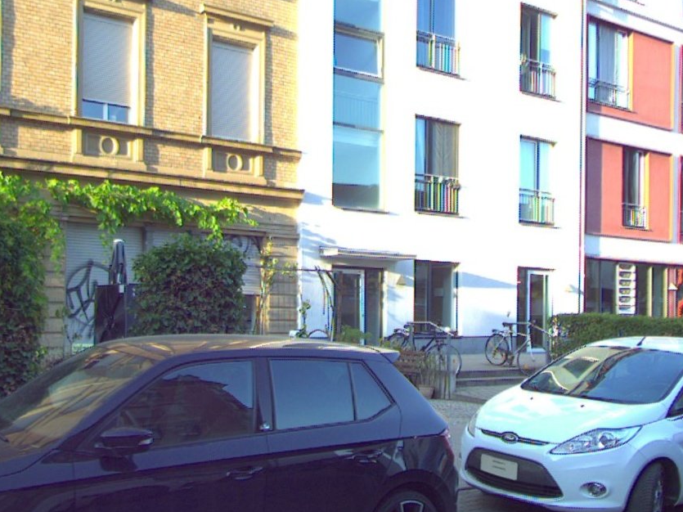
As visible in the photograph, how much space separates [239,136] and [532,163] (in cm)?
985

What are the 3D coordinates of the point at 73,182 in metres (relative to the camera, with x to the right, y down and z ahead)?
(-5.14, -1.36, 15.02)

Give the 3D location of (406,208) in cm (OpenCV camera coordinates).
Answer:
(157, -111, 2064)

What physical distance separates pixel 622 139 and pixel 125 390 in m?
25.0

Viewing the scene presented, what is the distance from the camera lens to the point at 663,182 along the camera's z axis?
27.9 m

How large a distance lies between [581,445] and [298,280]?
12.5m

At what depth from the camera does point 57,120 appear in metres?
15.2

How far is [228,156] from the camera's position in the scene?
17639mm

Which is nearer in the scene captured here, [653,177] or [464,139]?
[464,139]

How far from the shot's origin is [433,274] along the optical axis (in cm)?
2447

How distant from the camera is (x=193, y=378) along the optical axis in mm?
5088

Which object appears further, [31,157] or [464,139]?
[464,139]

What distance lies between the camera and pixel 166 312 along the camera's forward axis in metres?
8.91

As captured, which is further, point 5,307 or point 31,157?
point 31,157

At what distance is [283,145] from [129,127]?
12.2 ft

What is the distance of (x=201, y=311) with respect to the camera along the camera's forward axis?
355 inches

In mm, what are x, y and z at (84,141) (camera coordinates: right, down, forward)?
(-5074, -2165, 15539)

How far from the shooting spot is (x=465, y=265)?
21872mm

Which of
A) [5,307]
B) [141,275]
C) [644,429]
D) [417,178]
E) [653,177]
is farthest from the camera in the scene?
[653,177]

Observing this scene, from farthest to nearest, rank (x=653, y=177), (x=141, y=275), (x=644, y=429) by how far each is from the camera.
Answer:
(x=653, y=177), (x=141, y=275), (x=644, y=429)

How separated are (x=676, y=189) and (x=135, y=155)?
70.3 feet

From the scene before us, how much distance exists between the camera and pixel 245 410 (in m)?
4.32

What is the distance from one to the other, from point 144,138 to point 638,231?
1718 centimetres
